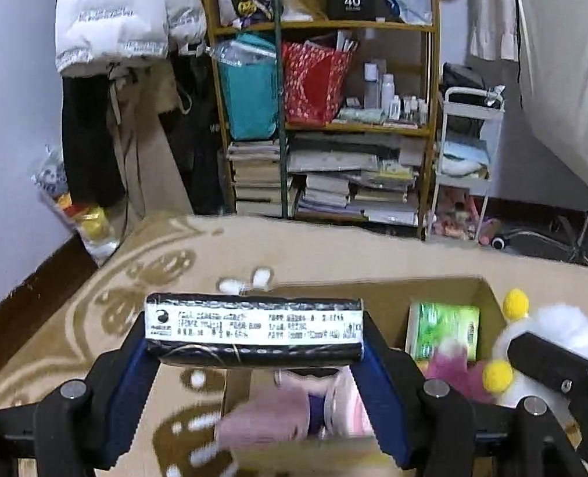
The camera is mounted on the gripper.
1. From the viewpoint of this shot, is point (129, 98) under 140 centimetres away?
Yes
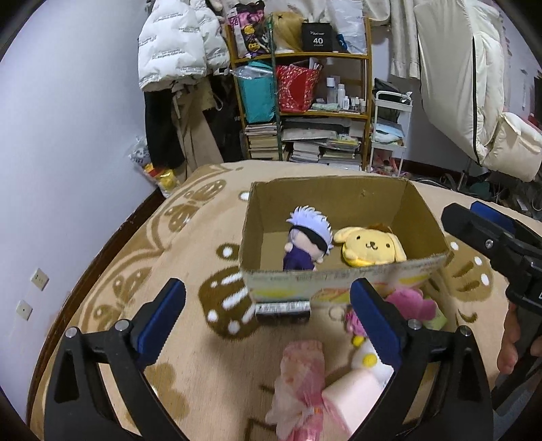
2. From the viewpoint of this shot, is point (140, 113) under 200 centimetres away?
Yes
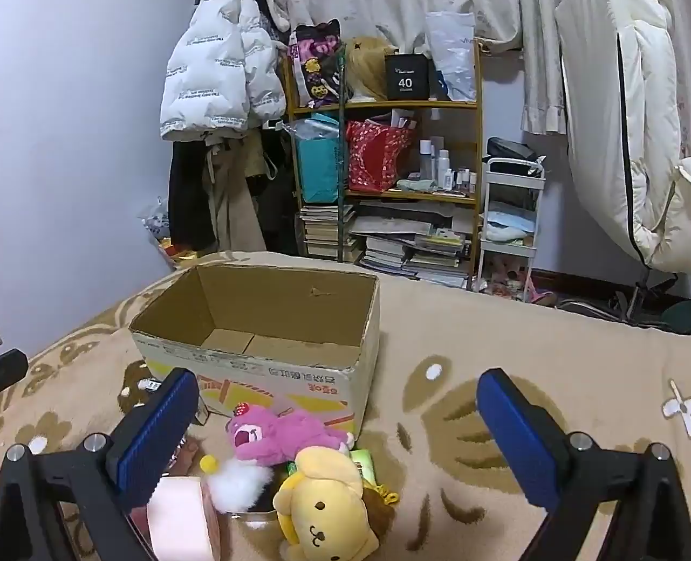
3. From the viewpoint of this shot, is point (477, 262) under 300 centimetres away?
Yes
